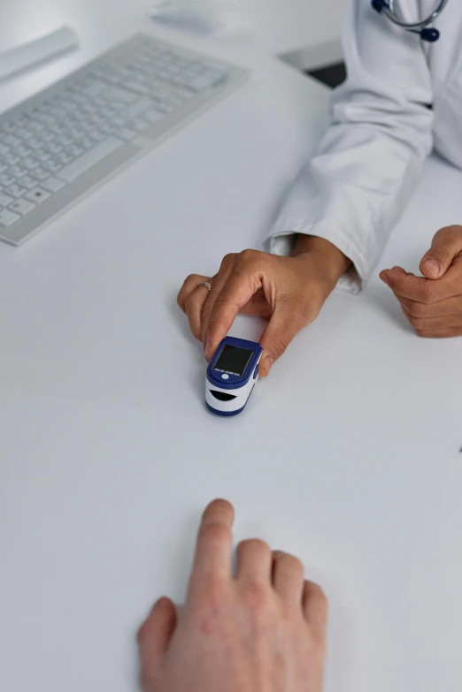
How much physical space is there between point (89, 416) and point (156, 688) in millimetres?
242

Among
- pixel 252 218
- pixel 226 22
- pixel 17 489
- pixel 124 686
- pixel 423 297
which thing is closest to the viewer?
pixel 124 686

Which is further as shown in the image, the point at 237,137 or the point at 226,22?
the point at 226,22

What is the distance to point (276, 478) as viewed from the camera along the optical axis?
1.88 feet

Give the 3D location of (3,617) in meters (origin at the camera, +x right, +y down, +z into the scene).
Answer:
(-0.16, 0.19, 0.49)

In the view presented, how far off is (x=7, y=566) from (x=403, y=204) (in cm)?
62

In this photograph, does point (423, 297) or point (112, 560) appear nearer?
point (112, 560)

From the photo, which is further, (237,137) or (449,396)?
(237,137)

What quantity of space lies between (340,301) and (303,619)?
14.5 inches

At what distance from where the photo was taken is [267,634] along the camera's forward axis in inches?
18.4

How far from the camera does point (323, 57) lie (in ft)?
4.01

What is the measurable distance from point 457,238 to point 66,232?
43 cm

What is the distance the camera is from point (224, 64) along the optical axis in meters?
1.09

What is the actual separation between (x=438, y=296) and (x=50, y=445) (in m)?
0.39

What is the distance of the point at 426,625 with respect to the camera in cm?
49

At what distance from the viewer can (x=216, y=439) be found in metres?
0.60

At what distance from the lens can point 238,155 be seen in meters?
0.94

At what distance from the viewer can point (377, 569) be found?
0.52 meters

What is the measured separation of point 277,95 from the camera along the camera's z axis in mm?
1067

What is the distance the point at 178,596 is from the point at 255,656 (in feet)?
0.24

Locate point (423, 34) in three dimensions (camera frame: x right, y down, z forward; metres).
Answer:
(0.23, -0.37, 0.83)

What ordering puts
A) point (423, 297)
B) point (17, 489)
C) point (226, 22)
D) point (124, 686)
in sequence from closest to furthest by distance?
point (124, 686) → point (17, 489) → point (423, 297) → point (226, 22)

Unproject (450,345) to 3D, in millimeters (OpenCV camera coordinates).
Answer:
(219, -1, 698)
